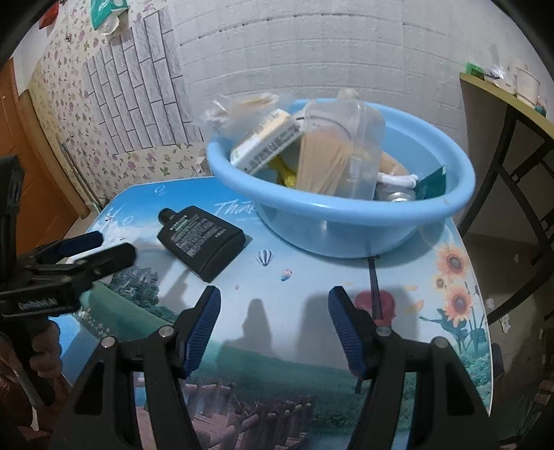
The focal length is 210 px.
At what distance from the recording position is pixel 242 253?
0.678 feet

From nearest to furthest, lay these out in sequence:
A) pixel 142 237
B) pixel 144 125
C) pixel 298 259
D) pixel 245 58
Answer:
pixel 298 259 < pixel 142 237 < pixel 245 58 < pixel 144 125

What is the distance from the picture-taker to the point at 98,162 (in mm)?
940

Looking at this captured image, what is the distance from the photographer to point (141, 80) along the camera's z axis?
540mm

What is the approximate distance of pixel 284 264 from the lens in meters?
0.192

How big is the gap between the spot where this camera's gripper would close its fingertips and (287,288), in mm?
47

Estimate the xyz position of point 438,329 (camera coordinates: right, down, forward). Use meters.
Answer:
(0.135, 0.080, 0.123)

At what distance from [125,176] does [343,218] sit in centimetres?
131.1

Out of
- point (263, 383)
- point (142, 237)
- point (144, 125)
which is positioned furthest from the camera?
point (144, 125)

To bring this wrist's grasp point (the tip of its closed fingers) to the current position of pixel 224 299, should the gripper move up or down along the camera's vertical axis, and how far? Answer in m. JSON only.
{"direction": "down", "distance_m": 0.020}

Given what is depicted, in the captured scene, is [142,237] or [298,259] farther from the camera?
[142,237]

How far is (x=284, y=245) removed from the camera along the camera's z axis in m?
0.207

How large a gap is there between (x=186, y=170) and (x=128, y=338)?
854 millimetres

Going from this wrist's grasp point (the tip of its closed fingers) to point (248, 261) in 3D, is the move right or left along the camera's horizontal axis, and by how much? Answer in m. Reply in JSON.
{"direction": "left", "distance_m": 0.026}

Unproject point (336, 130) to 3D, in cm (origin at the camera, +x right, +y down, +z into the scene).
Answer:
(5.0, -8.4, 15.5)

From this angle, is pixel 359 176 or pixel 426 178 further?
pixel 426 178

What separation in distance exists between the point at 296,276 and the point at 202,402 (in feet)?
0.433

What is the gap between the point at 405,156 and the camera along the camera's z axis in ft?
0.713

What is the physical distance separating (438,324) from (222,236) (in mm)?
209

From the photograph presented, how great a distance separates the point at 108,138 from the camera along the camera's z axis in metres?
0.790

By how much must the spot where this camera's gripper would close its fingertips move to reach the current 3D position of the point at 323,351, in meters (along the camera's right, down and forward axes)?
(0.034, 0.049, 0.005)

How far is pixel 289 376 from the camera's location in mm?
124

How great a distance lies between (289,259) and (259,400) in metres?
0.125

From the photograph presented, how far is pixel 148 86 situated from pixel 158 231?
0.727m

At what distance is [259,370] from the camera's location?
129mm

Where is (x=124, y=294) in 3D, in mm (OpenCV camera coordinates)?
(-166, 68, 184)

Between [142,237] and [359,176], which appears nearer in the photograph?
[359,176]
